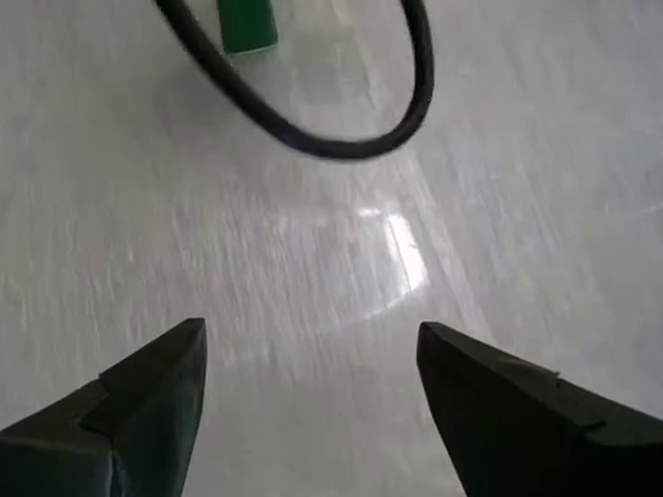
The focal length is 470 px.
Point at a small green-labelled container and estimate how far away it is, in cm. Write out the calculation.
Location: (238, 30)
Opposite edges: (220, 26), (275, 20)
Apparent size = √((275 − 220)² + (26 − 20)²) = 55 px
Physical size ≈ 3.2 cm
Depth = focal length × physical size ÷ apparent size = 470 × 3.2 ÷ 55 = 27.3 cm
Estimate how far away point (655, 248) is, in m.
0.232
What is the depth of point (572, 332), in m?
0.227
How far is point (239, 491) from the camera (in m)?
0.225
